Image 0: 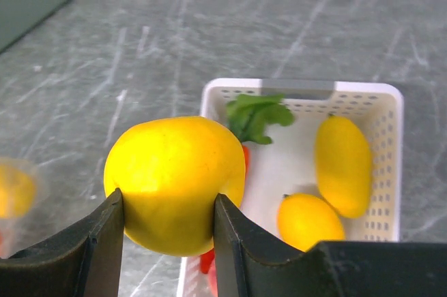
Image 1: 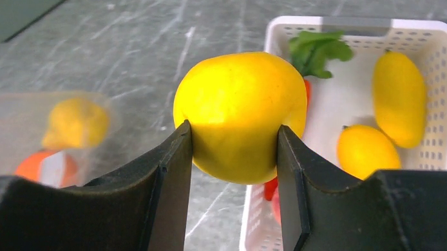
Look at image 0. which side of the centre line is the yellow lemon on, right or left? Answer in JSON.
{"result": "right"}
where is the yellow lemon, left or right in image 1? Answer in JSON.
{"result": "right"}
